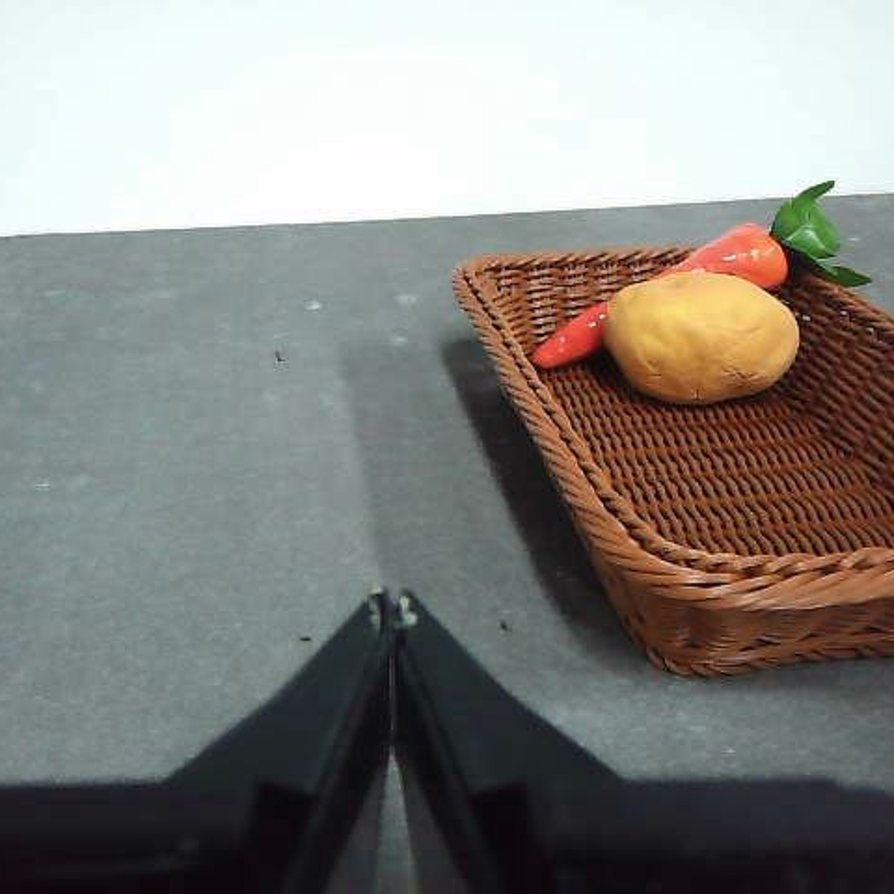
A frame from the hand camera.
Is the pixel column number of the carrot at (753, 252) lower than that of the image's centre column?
no
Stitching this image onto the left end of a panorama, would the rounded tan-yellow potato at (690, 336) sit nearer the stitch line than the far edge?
yes
